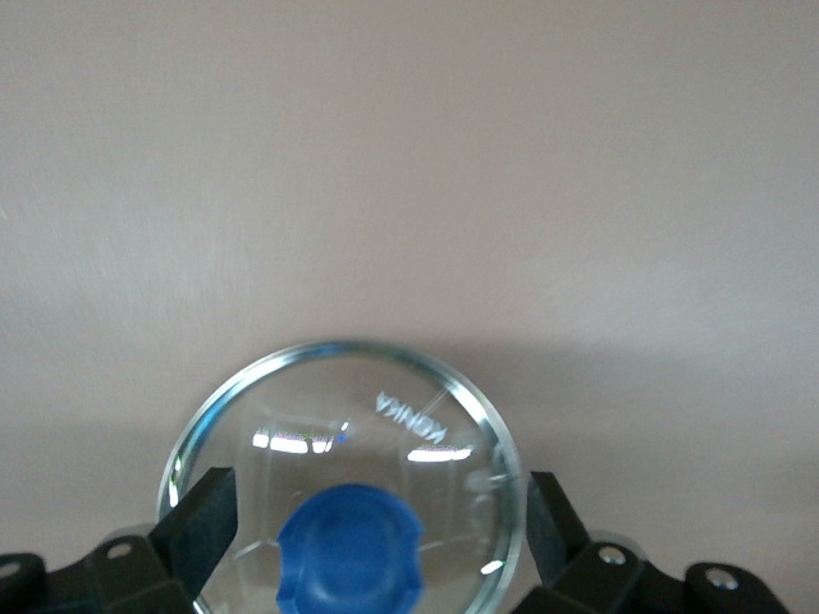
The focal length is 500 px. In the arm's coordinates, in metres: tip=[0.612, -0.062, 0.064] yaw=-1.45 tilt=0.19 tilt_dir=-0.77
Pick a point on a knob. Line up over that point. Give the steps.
Knob: at (352, 557)
Where the gripper would land: (368, 446)
Offset right in the picture ~ -0.009 m
Offset up in the picture ~ -0.028 m
Picture right, in the arm's axes = (cos(yaw), sin(yaw)) = (cos(-1.45), sin(-1.45)) = (0.121, -0.993)
Picture up, in the arm's axes = (-sin(yaw), cos(yaw)) = (0.993, 0.121)
Move = offset right * picture right + offset up * picture up = -0.009 * (0.121, -0.993) + (-0.028) * (0.993, 0.121) = (-0.029, 0.006) m
Target = tip + move = (0.612, -0.062) + (-0.029, 0.006) = (0.583, -0.056) m
Distance to move = sqrt((-0.029)**2 + 0.006**2) = 0.030 m
Lined up already (within 0.02 m)? 0.030 >= 0.02, so no
